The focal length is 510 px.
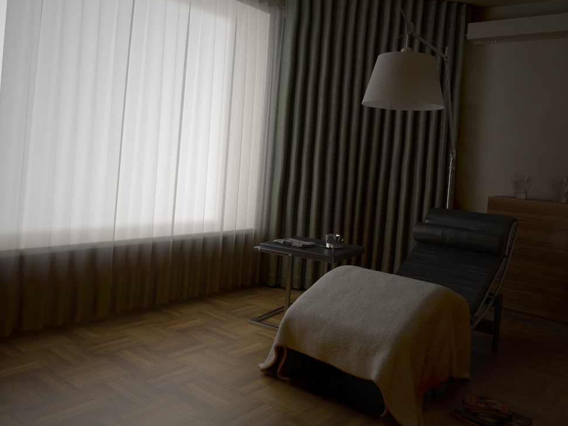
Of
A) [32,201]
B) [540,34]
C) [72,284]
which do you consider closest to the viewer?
[32,201]

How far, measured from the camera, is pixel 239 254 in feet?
13.3

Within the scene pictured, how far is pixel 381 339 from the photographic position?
221 cm

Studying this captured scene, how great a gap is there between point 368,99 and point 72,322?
2163 mm

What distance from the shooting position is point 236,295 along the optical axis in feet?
13.1

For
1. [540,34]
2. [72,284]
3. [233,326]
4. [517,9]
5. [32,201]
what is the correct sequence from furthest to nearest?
[517,9] > [540,34] > [233,326] > [72,284] > [32,201]

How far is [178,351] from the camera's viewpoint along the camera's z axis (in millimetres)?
2821

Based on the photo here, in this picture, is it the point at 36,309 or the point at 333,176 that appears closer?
the point at 36,309

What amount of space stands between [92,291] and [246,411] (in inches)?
54.5

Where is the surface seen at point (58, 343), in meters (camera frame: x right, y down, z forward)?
(-1.20, 0.69, 2.79)

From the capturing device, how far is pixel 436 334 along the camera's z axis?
2.42 m

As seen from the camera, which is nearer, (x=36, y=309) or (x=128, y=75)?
(x=36, y=309)

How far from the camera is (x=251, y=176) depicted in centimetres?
408

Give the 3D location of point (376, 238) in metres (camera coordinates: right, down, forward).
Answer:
(0.78, 0.21, 4.38)

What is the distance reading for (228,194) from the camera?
12.8ft

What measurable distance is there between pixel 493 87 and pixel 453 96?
350 millimetres

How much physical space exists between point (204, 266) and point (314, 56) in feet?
6.11

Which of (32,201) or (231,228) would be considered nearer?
(32,201)

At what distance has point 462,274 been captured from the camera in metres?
3.20

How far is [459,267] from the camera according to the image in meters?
3.25

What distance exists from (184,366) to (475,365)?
1597 mm

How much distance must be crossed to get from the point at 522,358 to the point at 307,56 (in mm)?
2658

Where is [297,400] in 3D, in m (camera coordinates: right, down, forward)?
(0.06, 0.83, 2.37)
